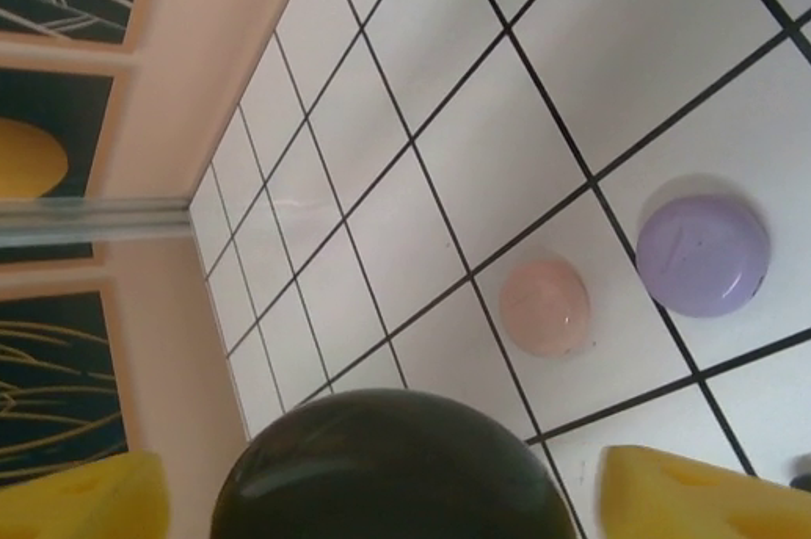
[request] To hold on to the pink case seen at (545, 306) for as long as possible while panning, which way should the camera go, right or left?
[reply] right
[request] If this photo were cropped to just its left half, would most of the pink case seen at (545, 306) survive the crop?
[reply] no
